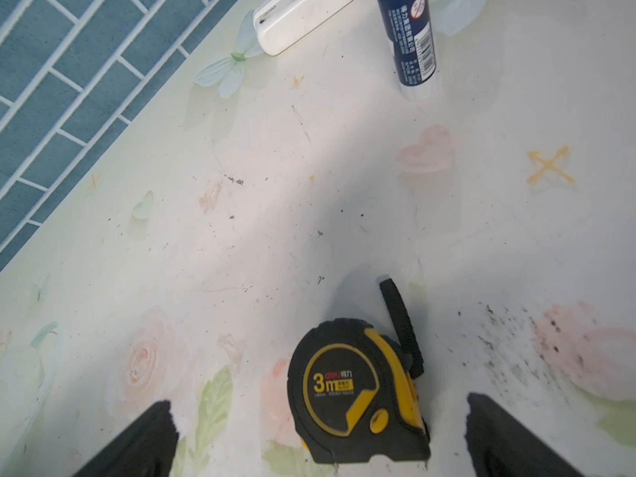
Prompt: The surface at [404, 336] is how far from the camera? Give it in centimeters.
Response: That's 17.0 cm.

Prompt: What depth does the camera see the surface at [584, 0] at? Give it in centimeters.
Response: About 18.8 cm.

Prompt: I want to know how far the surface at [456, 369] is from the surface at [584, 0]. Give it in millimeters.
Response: My estimate is 223 mm.

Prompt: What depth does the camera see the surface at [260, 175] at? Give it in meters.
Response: I'd estimate 0.266 m.

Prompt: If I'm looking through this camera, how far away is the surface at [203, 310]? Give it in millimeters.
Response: Roughly 247 mm from the viewpoint.

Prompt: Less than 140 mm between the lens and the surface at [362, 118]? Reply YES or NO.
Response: NO

